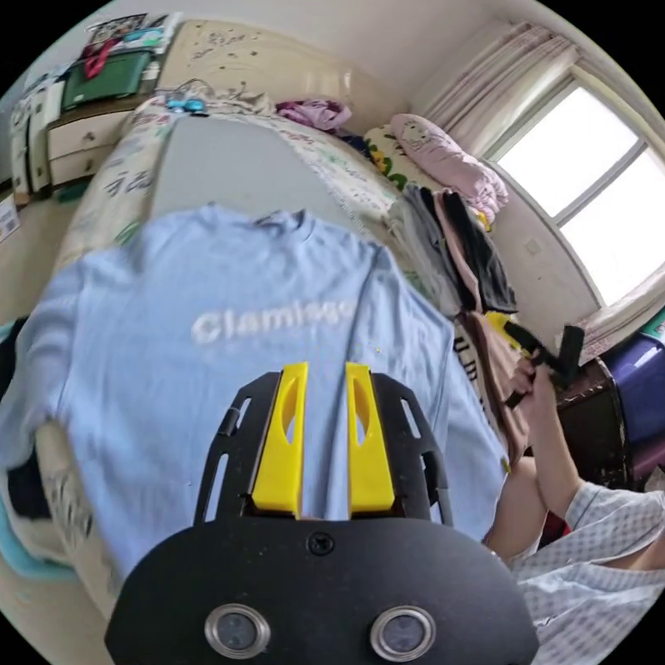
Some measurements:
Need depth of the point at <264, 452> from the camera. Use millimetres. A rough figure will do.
69 mm
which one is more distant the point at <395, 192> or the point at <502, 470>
The point at <395, 192>
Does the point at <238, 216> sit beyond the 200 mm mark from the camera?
Yes
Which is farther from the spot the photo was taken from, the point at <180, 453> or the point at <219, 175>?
The point at <219, 175>
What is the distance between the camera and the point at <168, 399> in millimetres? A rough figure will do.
168 mm
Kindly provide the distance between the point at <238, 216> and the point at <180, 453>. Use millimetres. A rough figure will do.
347 mm
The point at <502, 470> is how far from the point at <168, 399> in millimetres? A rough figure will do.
544 mm
